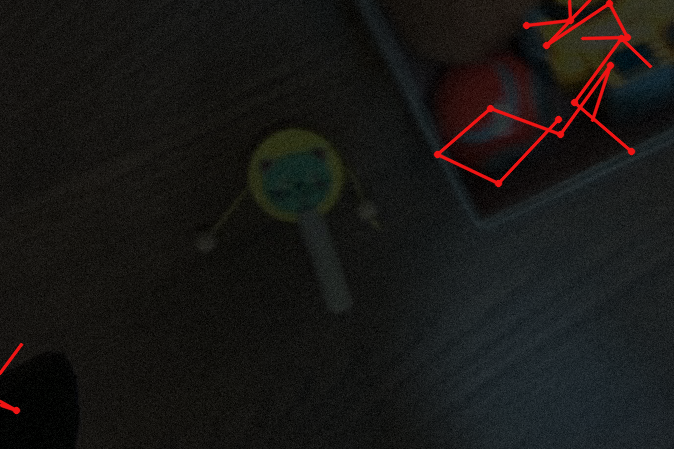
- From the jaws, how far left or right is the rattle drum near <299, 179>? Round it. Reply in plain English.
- Roughly 2 inches left.
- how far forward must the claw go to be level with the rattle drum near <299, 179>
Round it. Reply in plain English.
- 9 inches from the fingertips.
